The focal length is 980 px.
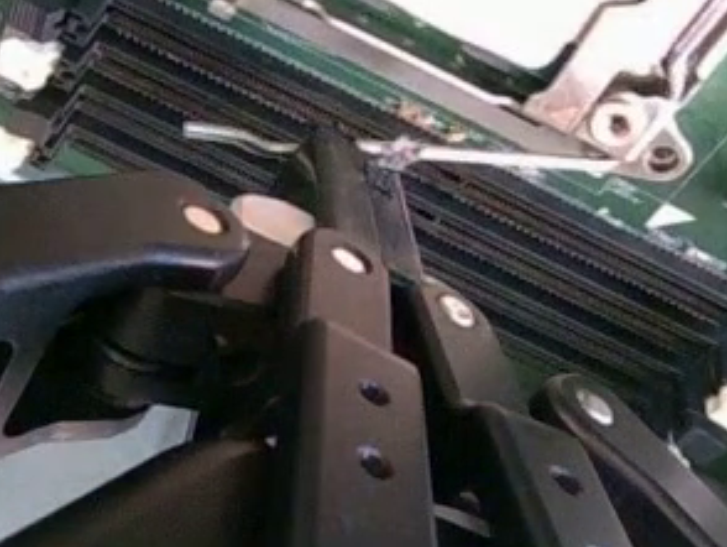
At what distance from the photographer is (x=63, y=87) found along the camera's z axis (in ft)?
0.557

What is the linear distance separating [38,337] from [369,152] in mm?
89

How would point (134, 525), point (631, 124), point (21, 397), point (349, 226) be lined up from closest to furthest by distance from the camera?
point (134, 525) → point (21, 397) → point (349, 226) → point (631, 124)

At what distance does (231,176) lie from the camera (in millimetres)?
189

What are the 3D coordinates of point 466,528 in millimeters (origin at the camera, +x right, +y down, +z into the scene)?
(9, 24, 94)

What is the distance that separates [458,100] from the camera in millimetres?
173

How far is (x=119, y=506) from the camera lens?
75 millimetres

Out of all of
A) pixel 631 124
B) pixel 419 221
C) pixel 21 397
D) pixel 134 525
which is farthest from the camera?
pixel 419 221

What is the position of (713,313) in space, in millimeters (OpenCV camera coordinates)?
(65, 7, 190)

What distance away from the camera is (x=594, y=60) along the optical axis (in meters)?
0.157

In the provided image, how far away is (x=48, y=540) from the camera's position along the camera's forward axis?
6.9 centimetres

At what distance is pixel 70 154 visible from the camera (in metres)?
0.195

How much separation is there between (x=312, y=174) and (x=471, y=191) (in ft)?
0.147

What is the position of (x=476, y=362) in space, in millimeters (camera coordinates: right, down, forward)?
(13, 11, 119)

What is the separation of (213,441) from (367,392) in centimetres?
1.6

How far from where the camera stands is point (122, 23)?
168mm

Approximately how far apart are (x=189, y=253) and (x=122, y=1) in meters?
0.078

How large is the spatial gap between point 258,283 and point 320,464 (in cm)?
4.0

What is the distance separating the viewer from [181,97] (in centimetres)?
17.8

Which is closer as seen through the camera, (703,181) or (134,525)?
(134,525)

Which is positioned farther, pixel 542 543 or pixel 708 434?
pixel 708 434
